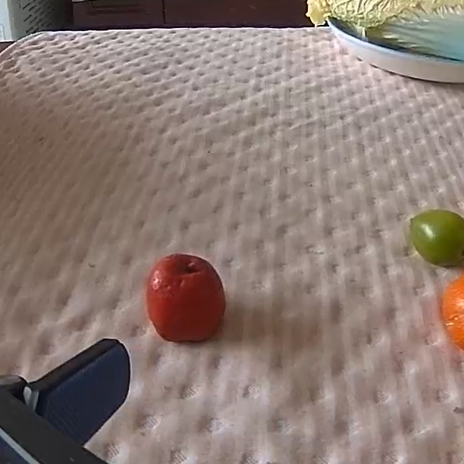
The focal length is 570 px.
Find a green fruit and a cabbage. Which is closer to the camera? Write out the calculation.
Green fruit: pixel (443, 236), depth ≈ 26.6 cm
Cabbage: pixel (443, 14), depth ≈ 47.0 cm
Compare the depths: 26.6 < 47.0
Closer to the camera: green fruit
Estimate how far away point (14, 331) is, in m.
0.219
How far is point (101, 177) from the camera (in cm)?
32.2
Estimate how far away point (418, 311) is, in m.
0.249
